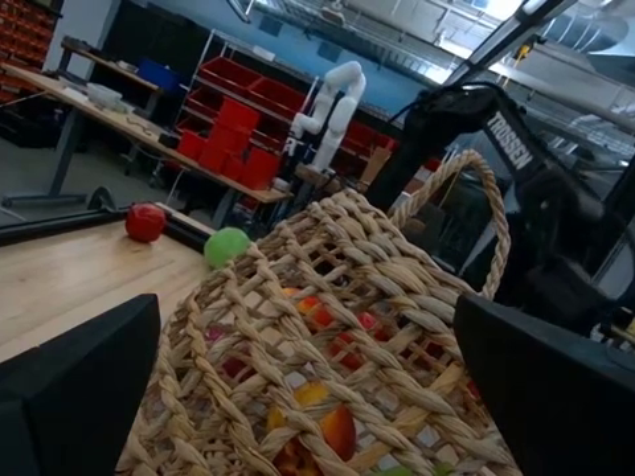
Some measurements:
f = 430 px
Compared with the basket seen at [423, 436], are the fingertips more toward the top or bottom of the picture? top
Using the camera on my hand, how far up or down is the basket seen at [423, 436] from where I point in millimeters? down by 66
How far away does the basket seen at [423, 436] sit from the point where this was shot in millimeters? 158
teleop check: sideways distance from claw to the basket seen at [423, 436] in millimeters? right by 45
